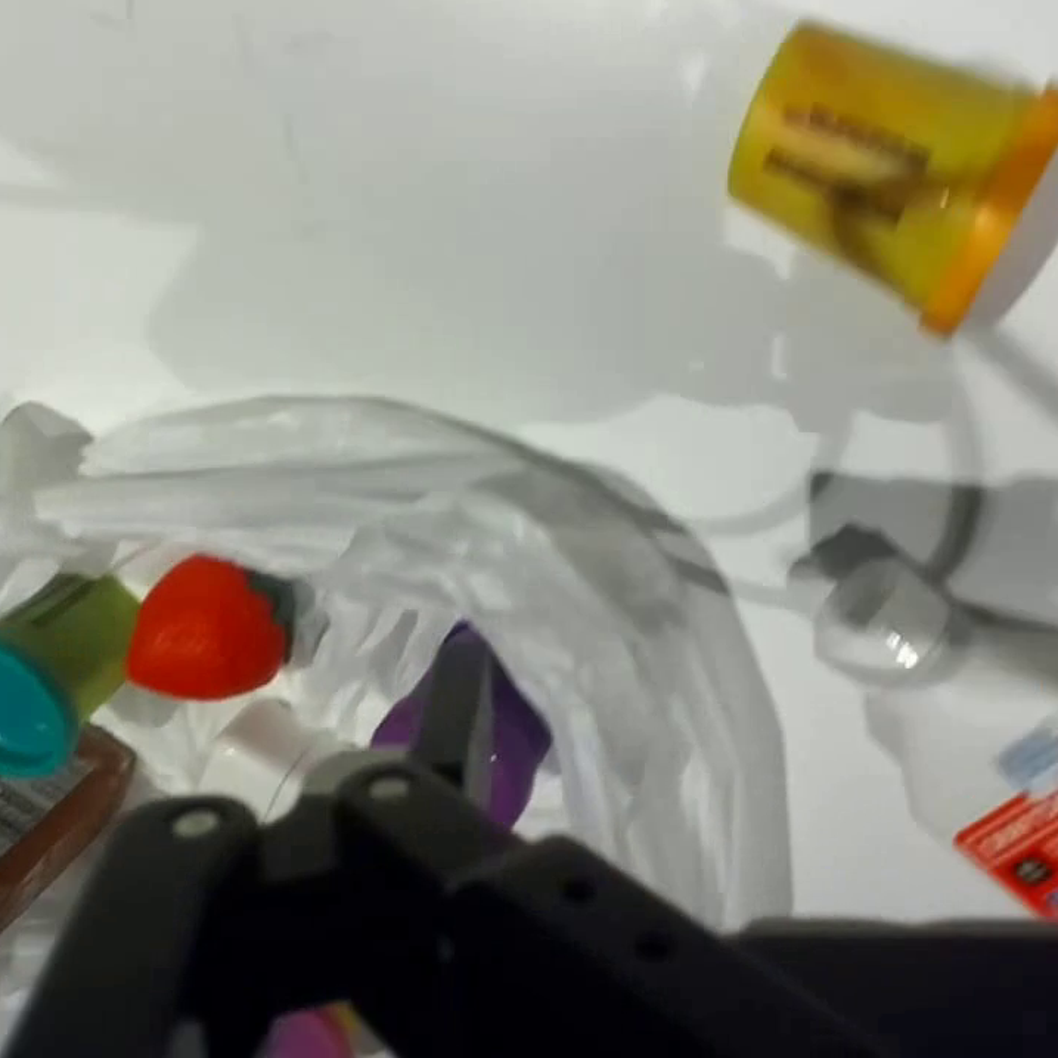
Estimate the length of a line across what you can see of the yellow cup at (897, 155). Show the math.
Real size: about 5.6 cm
Opposite edges: (761, 81), (1015, 219)
Size in pixels = sqrt((1015 - 761)^2 + (219 - 81)^2) = 289 px
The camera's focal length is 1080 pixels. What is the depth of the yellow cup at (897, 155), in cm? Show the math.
Distance = focal length * real size / size in pixels = 1080 * 5.6 / 289 = 20.9 cm
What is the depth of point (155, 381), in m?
0.330
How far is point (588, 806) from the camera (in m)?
0.287
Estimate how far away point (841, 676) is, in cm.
30.5
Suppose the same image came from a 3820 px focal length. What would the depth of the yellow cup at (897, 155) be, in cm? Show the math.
Distance = focal length * real size / size in pixels = 3820 * 5.6 / 289 = 74.0 cm
